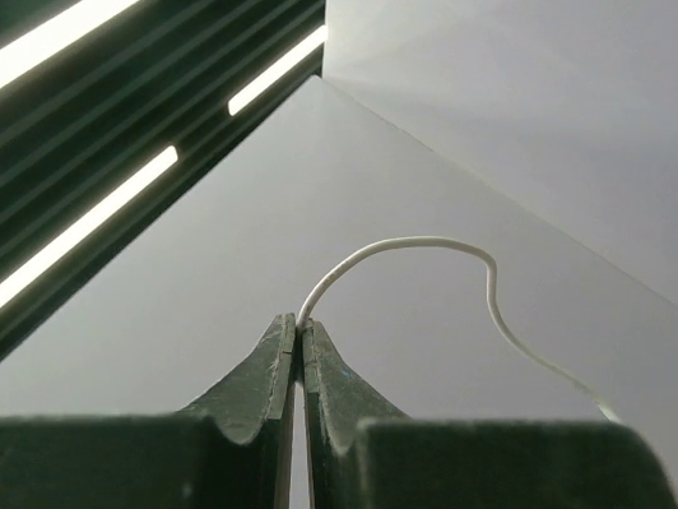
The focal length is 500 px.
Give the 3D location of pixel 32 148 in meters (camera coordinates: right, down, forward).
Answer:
(-1.115, -0.386, 1.744)

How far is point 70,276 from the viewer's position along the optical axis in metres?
2.295

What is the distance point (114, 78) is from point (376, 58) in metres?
1.515

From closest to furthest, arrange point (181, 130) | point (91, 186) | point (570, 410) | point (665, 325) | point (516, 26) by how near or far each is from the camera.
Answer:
1. point (516, 26)
2. point (570, 410)
3. point (665, 325)
4. point (91, 186)
5. point (181, 130)

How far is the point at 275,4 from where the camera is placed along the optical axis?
248.9cm

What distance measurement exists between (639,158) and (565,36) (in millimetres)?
175

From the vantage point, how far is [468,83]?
26.97 inches

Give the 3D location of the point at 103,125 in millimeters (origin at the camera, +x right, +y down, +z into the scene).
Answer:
(-958, -525, 1980)

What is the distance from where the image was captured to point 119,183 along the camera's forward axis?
2235 mm

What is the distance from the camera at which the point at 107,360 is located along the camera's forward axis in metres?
0.625

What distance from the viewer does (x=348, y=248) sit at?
73.2cm

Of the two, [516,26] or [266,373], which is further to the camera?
[516,26]

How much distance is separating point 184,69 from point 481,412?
6.715 ft

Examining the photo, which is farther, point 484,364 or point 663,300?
point 663,300

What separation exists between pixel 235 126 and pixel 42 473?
289.6 cm

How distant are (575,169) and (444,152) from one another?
0.655 feet

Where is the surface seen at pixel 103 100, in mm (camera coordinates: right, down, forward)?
(-920, -604, 1903)

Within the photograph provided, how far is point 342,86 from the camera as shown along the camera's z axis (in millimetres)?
843

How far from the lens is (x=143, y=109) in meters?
2.111

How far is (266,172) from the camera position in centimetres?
77.7

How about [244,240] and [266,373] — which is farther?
[244,240]

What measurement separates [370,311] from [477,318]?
15.0 cm

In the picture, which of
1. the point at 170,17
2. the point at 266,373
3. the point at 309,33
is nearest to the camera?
the point at 266,373
